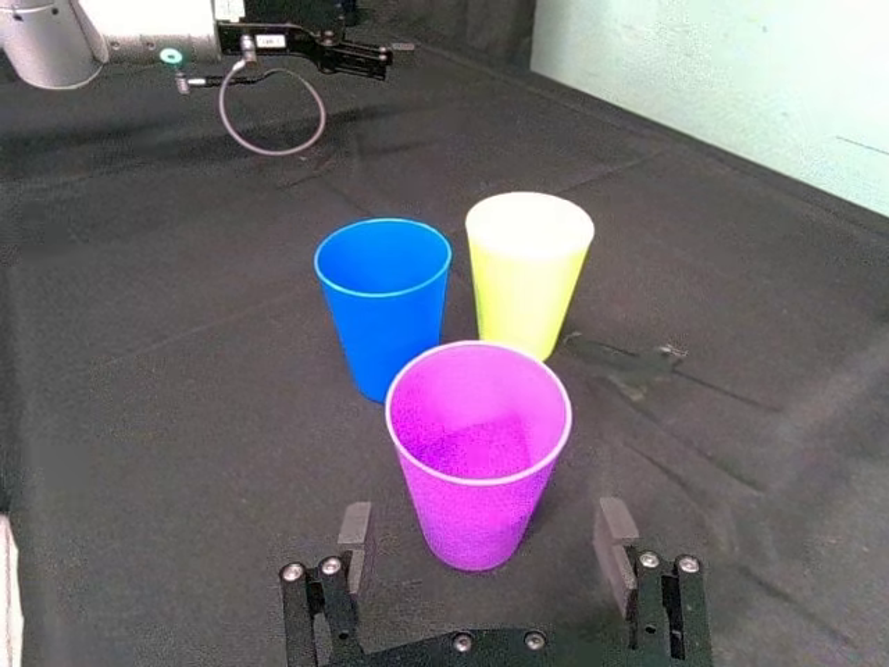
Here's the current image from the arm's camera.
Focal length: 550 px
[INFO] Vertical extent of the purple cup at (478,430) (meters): 0.085
